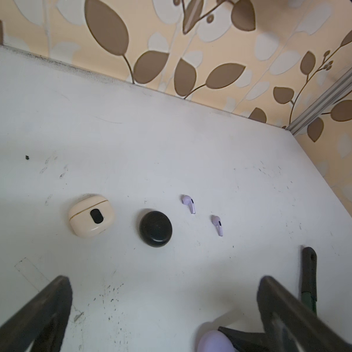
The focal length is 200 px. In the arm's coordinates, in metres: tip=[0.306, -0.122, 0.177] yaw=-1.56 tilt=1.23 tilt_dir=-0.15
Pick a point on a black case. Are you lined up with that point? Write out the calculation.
Black case: at (156, 228)
Going straight down, the gripper lands at: (97, 331)
Gap right in the picture ≈ 0.052 m
Gap up in the picture ≈ 0.109 m
Picture right, in the arm's axes = (cos(yaw), sin(yaw)) = (cos(-1.56), sin(-1.56)) = (0.011, -1.000)
Picture up, in the arm's axes = (-sin(yaw), cos(yaw)) = (1.000, 0.011)
Move = gap right · picture right + gap up · picture up = 0.052 · (0.011, -1.000) + 0.109 · (1.000, 0.011) = (0.110, -0.051) m
Goal = tip + move = (0.306, -0.122) + (0.110, -0.051) = (0.416, -0.173) m
Distance to move = √(0.110² + (-0.051)²) = 0.121 m
Lined up (within 0.02 m)? 0.121 ≥ 0.02, so no
